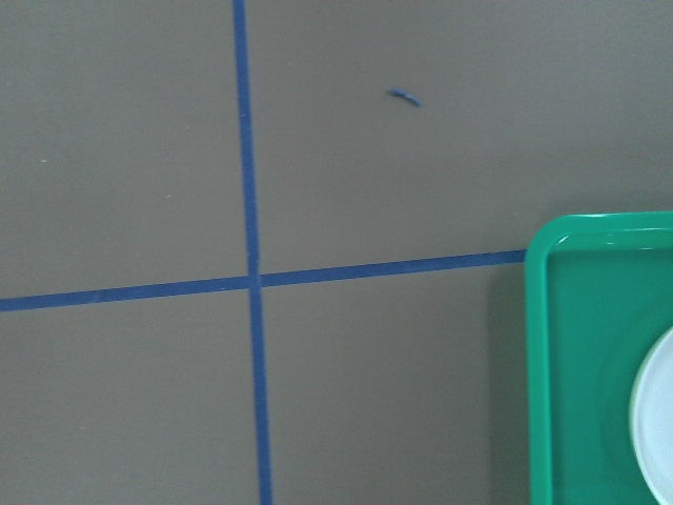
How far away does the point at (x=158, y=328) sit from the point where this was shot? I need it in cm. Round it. Around 39 cm
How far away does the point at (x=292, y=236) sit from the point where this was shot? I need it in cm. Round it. Around 39 cm
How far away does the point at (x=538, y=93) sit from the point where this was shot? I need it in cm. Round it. Around 40 cm
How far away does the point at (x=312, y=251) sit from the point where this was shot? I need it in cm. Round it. Around 39 cm
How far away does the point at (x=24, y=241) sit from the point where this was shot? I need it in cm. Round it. Around 39 cm
